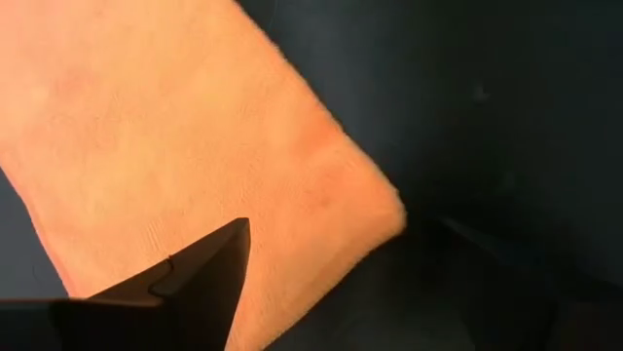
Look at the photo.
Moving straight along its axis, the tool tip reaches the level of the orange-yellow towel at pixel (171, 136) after 3.7 cm.
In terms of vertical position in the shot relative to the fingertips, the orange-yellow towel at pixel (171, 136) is further up.
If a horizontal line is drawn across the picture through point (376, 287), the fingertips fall above it.
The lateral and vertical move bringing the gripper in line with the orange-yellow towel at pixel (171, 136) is 7.2 cm to the left and 2.6 cm up.
